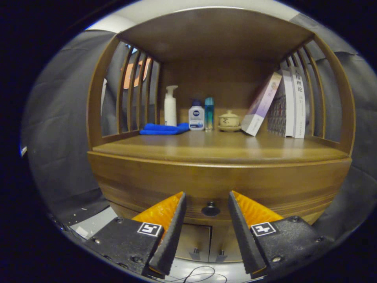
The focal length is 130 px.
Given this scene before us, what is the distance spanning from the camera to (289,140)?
0.794 ft

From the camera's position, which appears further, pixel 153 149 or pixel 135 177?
pixel 153 149

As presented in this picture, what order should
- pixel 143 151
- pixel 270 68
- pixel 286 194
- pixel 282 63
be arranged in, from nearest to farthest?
1. pixel 286 194
2. pixel 143 151
3. pixel 282 63
4. pixel 270 68

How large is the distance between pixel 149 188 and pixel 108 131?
1.08 metres

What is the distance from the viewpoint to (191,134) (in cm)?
37.0

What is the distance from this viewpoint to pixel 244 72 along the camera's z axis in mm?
408

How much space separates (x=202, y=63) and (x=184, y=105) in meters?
0.24

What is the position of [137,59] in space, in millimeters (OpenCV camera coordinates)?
(-201, -332, 325)

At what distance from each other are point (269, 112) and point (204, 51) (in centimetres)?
38.1

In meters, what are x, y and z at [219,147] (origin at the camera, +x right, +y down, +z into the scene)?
(0.052, 0.012, 0.208)

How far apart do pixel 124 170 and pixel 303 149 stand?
0.32 meters

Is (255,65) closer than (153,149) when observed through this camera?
No

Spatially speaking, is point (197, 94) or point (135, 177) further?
point (197, 94)

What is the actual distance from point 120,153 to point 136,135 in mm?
201

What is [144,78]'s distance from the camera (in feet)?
1.40

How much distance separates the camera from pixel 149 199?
0.604 ft

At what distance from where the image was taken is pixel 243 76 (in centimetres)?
41.5

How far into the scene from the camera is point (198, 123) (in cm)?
46.3

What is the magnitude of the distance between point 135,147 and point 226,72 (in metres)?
0.47

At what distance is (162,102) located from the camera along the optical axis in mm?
531

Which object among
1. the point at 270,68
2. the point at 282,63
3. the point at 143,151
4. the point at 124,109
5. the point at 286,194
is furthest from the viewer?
the point at 124,109

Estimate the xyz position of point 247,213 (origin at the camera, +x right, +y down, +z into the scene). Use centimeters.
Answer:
(5.0, 7.5, 8.5)

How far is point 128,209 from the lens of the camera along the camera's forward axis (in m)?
0.21
